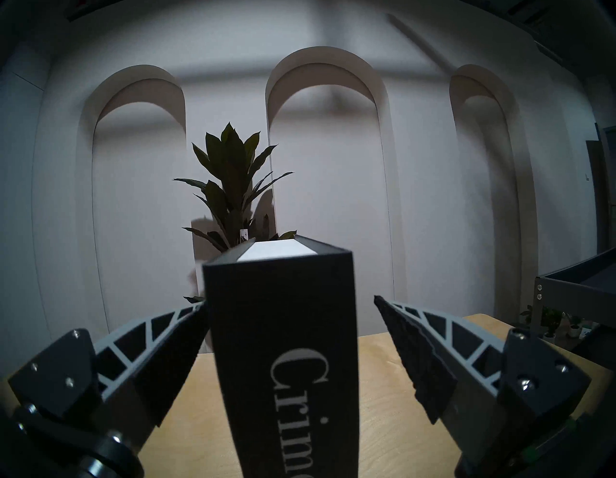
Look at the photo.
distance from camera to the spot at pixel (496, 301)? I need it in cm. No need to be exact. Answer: I'd say 175 centimeters.
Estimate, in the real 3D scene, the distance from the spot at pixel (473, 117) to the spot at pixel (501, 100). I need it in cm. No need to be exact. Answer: It's about 40 centimeters.
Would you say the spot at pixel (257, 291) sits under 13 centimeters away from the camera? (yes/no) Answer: Yes
